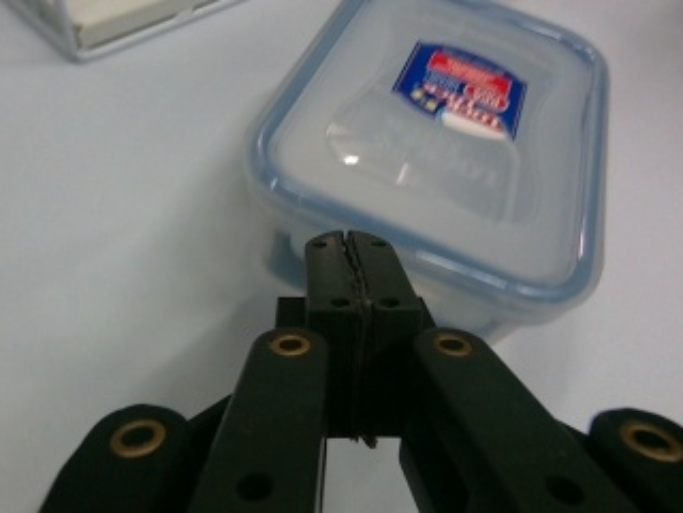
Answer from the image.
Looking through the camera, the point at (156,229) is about 15.3 cm away.
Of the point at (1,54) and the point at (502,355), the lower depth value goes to the point at (502,355).
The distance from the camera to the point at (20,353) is 12.3 cm.
